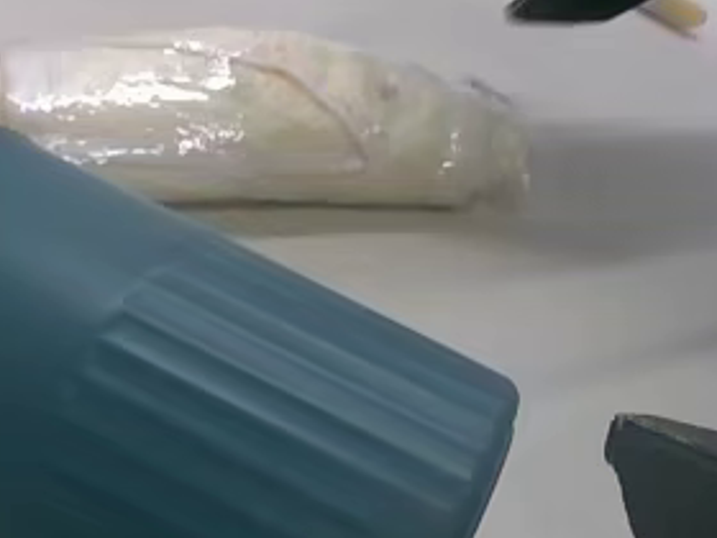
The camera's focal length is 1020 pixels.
Let me know the depth of pixel (234, 439). In cm, please. Tell me briefly.
About 13.2cm from the camera.
Let me know the depth of pixel (162, 167). In cm, please. Tell me briefly.
Estimated at 26.7cm.
Of the two, pixel (326, 178) and pixel (195, 495), which is closest to the camera? Tell me briefly.
Pixel (195, 495) is the nearer one.
How far is pixel (700, 298) from where the picture was taken? In cm, please. Tell me briefly.
Close to 32.0cm.
What's the as-the-crow-flies distance from pixel (700, 298) to pixel (195, 495)? In cm, please. Tell me briefly.
~22.8cm
